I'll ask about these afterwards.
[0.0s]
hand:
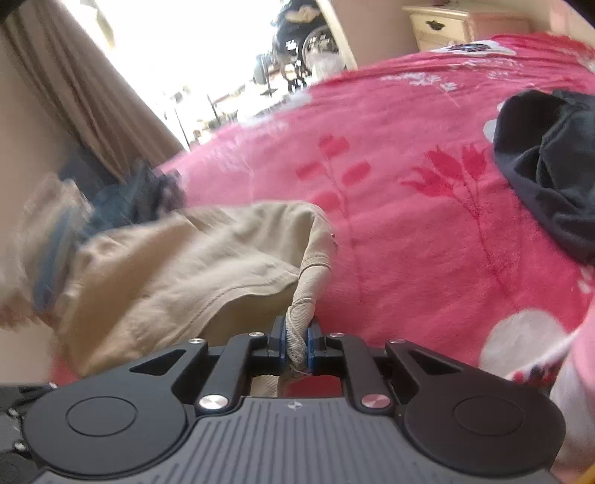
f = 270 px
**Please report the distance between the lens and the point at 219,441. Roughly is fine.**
Around 44 millimetres.

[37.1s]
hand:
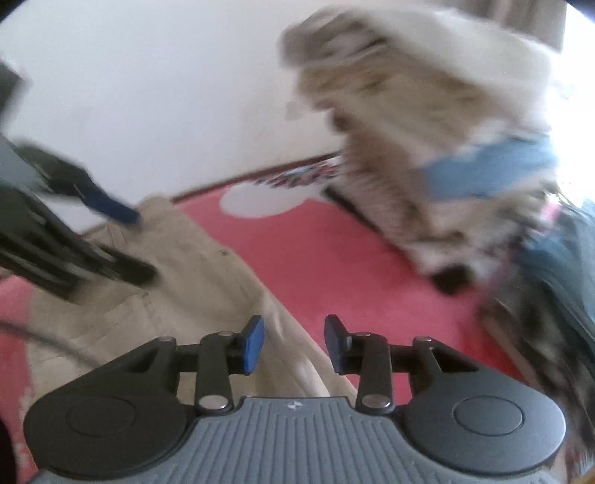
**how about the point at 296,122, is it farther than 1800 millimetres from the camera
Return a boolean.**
False

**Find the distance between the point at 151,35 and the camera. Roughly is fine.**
Around 571 millimetres.

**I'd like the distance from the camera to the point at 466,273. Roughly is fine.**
Around 251 millimetres.

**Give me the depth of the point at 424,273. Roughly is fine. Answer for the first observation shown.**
Around 246 millimetres.

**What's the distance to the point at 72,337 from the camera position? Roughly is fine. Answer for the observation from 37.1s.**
Around 176 millimetres.

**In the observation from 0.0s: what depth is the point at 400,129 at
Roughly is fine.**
Around 389 millimetres.

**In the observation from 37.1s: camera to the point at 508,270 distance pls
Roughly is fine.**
Around 196 millimetres.

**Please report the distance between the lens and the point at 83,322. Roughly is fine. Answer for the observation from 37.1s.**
Around 190 millimetres.

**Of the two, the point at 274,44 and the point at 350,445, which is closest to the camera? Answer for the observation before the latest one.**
The point at 350,445.

